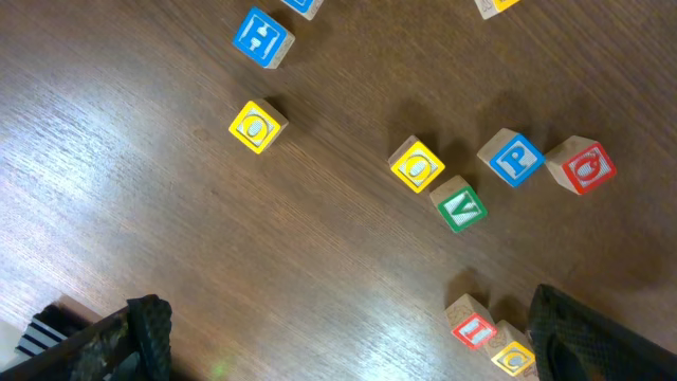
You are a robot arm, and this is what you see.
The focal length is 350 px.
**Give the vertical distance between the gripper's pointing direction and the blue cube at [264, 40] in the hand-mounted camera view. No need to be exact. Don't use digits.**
Six centimetres up.

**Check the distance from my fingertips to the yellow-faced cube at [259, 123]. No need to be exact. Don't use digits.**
Twenty centimetres.

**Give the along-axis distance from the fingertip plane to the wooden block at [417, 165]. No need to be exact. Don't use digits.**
Seventeen centimetres.

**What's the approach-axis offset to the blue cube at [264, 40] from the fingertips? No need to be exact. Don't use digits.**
Nineteen centimetres.

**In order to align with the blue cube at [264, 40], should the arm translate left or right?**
Left.

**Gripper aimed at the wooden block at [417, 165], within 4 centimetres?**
No.

